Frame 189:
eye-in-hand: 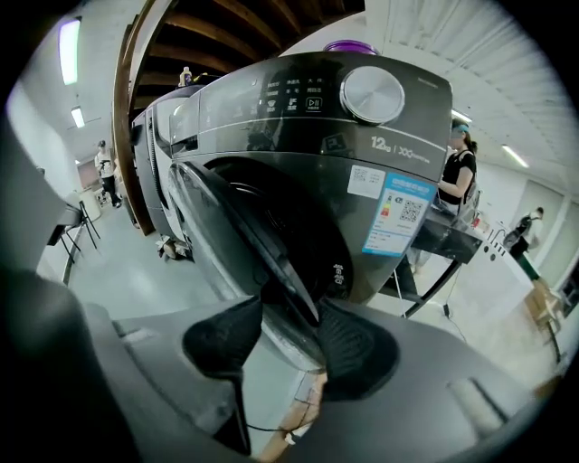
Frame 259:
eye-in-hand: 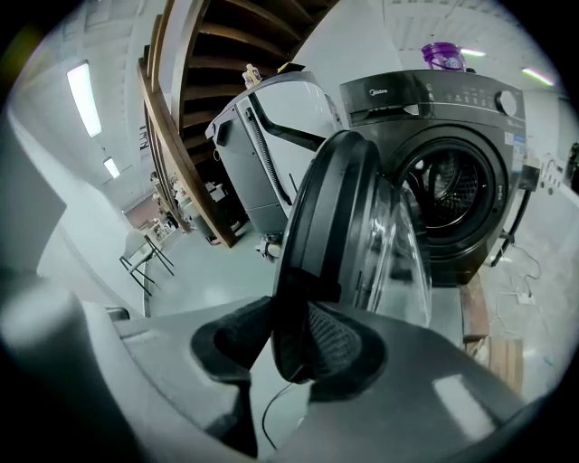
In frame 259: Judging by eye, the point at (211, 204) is 1236 mm from the camera.
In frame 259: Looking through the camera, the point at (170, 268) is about 1679 mm away.
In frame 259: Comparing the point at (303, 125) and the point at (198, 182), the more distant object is the point at (198, 182).
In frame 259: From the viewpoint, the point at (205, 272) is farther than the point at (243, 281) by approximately 269 mm.
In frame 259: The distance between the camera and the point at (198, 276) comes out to 1278 mm.
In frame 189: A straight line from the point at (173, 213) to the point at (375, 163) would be 880 mm long.
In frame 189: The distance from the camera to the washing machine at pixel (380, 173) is 131 mm.
